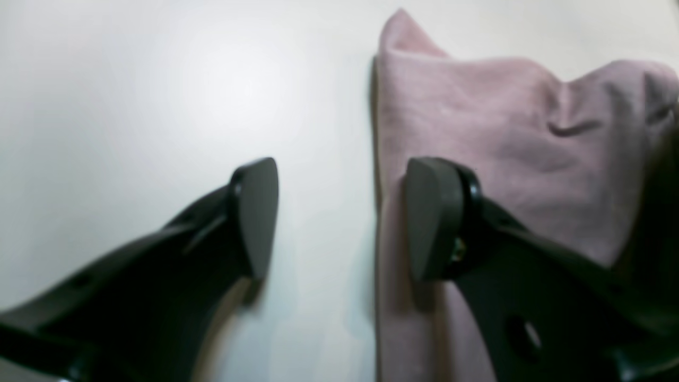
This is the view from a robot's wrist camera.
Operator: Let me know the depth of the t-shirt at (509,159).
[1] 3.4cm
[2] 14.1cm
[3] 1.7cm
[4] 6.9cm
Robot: [2] 14.1cm
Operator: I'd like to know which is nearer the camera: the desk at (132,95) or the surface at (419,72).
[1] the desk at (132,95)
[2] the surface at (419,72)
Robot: [1] the desk at (132,95)
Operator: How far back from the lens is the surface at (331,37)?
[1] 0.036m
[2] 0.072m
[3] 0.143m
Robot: [3] 0.143m
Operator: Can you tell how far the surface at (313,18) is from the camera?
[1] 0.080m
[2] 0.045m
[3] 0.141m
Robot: [3] 0.141m
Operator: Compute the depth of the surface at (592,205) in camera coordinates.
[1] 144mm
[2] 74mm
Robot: [1] 144mm
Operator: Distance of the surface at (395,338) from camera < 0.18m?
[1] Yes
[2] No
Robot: [1] Yes
